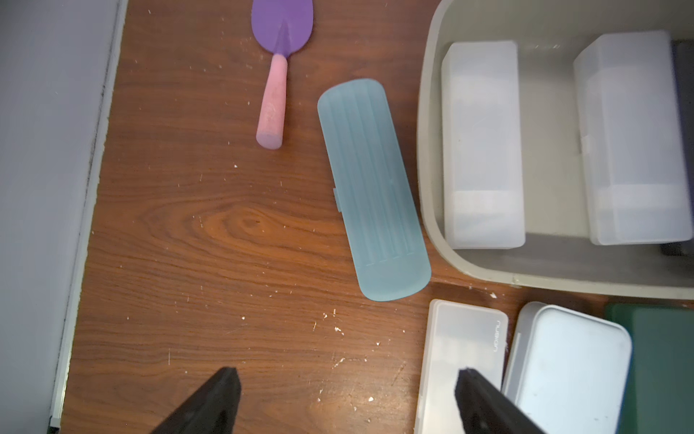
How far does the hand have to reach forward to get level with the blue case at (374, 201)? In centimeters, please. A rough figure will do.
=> Approximately 18 cm.
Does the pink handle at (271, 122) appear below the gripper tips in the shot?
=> No.
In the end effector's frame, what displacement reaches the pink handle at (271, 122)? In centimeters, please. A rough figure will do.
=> Move the gripper 8 cm to the left, 7 cm up and 21 cm forward.
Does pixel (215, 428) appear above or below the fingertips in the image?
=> In the image, pixel (215, 428) is below the fingertips.
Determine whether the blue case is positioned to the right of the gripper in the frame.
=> yes
